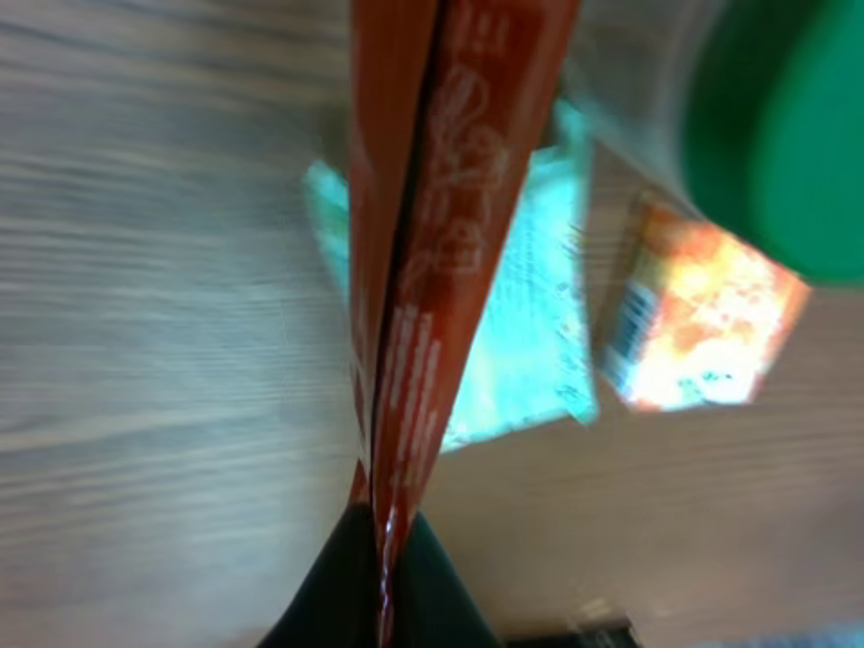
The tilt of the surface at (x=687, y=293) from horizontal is 9 deg.
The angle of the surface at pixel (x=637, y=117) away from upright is 3 deg.
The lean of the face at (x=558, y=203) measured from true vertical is 86 deg.
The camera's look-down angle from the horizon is 51 deg.
